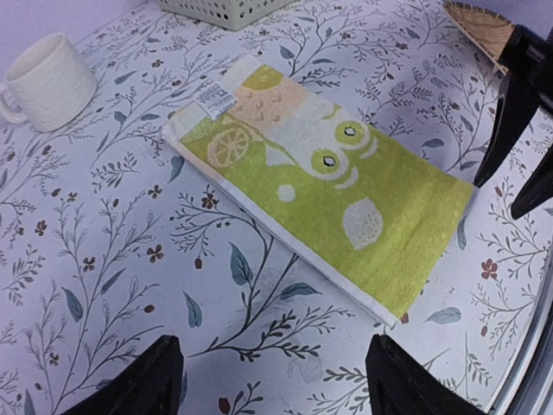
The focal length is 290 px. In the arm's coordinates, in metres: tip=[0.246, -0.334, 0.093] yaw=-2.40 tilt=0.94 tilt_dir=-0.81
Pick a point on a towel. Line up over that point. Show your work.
Towel: pixel (359, 207)
Spot straight below the gripper: (278, 351)
Error right in the image ≈ 0.059 m
Error up in the image ≈ 0.096 m
Image right, in the arm's axes = (cos(yaw), sin(yaw)) = (cos(-2.40), sin(-2.40)) = (-0.737, -0.675)
Image up, in the arm's axes = (-sin(yaw), cos(yaw)) = (0.675, -0.737)
Move = error right × image right + error up × image up = 0.059 × (-0.737, -0.675) + 0.096 × (0.675, -0.737) = (0.021, -0.111) m
New position = tip + move = (0.246, -0.334) + (0.021, -0.111) = (0.267, -0.445) m
Length of the move = √(0.021² + (-0.111)²) = 0.113 m
Lined up before moving (within 0.02 m)? 0.113 ≥ 0.02, so no
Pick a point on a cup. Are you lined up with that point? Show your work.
Cup: pixel (50, 82)
Spot straight below the gripper: (278, 351)
Error right in the image ≈ -0.239 m
Error up in the image ≈ 0.226 m
Image right, in the arm's axes = (cos(yaw), sin(yaw)) = (cos(-2.40), sin(-2.40)) = (-0.737, -0.675)
Image up, in the arm's axes = (-sin(yaw), cos(yaw)) = (0.675, -0.737)
Move = error right × image right + error up × image up = -0.239 × (-0.737, -0.675) + 0.226 × (0.675, -0.737) = (0.329, -0.005) m
New position = tip + move = (0.246, -0.334) + (0.329, -0.005) = (0.575, -0.339) m
Length of the move = √(0.329² + (-0.005)²) = 0.329 m
Lined up (within 0.02 m)? 0.329 ≥ 0.02, so no
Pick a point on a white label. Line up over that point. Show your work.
White label: pixel (216, 99)
Spot straight below the gripper: (278, 351)
Error right in the image ≈ -0.053 m
Error up in the image ≈ 0.201 m
Image right, in the arm's axes = (cos(yaw), sin(yaw)) = (cos(-2.40), sin(-2.40)) = (-0.737, -0.675)
Image up, in the arm's axes = (-sin(yaw), cos(yaw)) = (0.675, -0.737)
Move = error right × image right + error up × image up = -0.053 × (-0.737, -0.675) + 0.201 × (0.675, -0.737) = (0.175, -0.112) m
New position = tip + move = (0.246, -0.334) + (0.175, -0.112) = (0.421, -0.446) m
Length of the move = √(0.175² + (-0.112)²) = 0.208 m
Lined up before moving (within 0.02 m)? 0.208 ≥ 0.02, so no
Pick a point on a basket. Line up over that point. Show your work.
Basket: pixel (233, 15)
Spot straight below the gripper: (278, 351)
Error right in the image ≈ -0.053 m
Error up in the image ≈ 0.363 m
Image right, in the arm's axes = (cos(yaw), sin(yaw)) = (cos(-2.40), sin(-2.40)) = (-0.737, -0.675)
Image up, in the arm's axes = (-sin(yaw), cos(yaw)) = (0.675, -0.737)
Move = error right × image right + error up × image up = -0.053 × (-0.737, -0.675) + 0.363 × (0.675, -0.737) = (0.284, -0.232) m
New position = tip + move = (0.246, -0.334) + (0.284, -0.232) = (0.530, -0.566) m
Length of the move = √(0.284² + (-0.232)²) = 0.367 m
Lined up before moving (within 0.02 m)? 0.367 ≥ 0.02, so no
